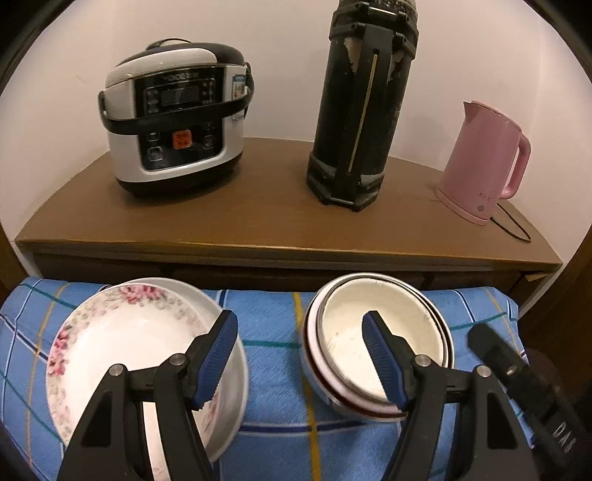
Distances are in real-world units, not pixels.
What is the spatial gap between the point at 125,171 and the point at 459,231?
0.500 meters

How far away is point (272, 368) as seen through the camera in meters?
0.175

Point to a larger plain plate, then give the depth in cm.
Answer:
(207,299), 20.7 cm

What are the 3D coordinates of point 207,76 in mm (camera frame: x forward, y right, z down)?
(177, -99, -194)

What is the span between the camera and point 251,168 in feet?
1.165

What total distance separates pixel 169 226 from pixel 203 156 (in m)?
0.093

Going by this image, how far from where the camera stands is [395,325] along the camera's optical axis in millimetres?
179

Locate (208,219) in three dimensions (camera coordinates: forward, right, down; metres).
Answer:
(0.240, -0.101, -0.039)

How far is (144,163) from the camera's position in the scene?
0.205 m

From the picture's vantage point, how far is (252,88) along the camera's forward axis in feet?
0.803

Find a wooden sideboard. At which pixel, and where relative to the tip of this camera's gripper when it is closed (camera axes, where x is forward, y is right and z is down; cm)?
(281,222), offset (12.1, -1.8, -7.1)

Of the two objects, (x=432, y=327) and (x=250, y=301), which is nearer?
(x=432, y=327)

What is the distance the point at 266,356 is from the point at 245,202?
0.184 meters

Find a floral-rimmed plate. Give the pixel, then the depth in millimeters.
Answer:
[122,344], 149 millimeters

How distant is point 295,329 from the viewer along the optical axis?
0.207m

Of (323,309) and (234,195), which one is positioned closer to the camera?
(323,309)

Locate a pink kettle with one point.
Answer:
(484, 162)

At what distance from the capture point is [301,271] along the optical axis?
0.249 m

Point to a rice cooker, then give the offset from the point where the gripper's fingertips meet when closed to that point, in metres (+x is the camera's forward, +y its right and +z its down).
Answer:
[174,125], offset (0.060, -0.133, -0.174)

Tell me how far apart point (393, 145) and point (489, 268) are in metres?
0.412

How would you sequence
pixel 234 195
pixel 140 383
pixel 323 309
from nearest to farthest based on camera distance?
1. pixel 140 383
2. pixel 323 309
3. pixel 234 195

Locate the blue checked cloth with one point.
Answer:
[270,325]

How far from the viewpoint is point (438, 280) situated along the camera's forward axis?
28.6 cm
